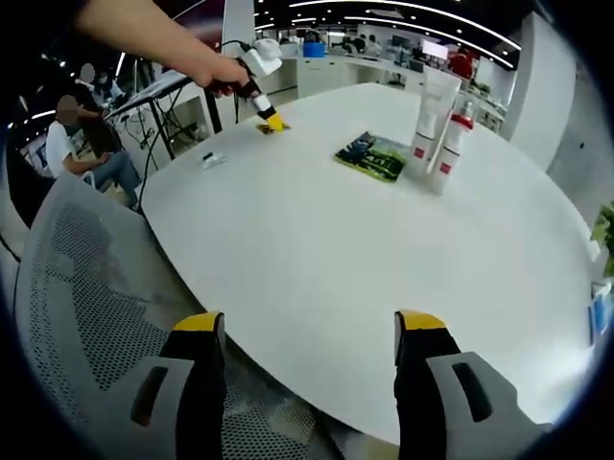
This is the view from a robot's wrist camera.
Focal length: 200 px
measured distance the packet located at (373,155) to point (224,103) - 187.9 cm
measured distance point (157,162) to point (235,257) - 168.4 cm
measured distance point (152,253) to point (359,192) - 30.7 cm
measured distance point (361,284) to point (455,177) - 30.4 cm
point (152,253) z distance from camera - 21.8 cm
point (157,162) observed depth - 128.4 cm
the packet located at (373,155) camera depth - 33.7 cm
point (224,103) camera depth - 157.8 cm
